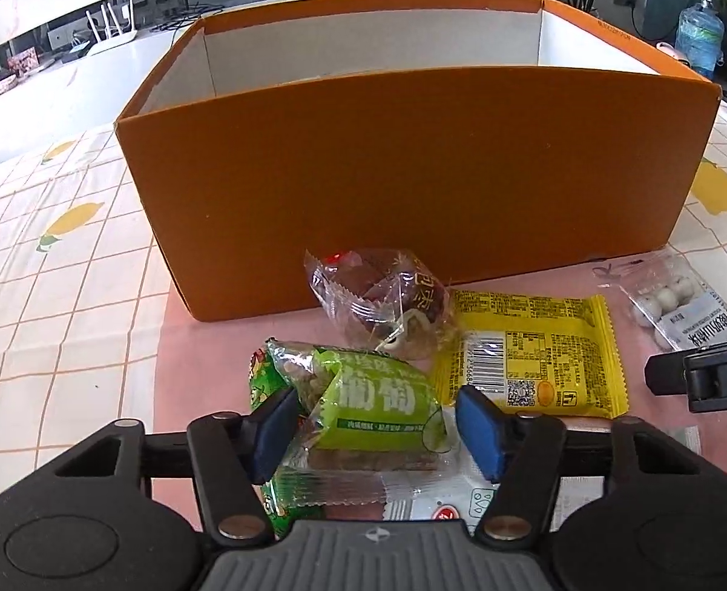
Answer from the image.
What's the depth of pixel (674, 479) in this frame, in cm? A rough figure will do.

6

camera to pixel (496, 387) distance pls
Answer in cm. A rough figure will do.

18

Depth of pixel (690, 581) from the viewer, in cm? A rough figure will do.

4

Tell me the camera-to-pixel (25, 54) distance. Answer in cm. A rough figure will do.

131

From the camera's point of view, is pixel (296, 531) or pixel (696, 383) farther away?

pixel (696, 383)

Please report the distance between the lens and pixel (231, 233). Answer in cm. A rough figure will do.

19

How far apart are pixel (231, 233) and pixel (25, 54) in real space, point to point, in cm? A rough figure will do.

204

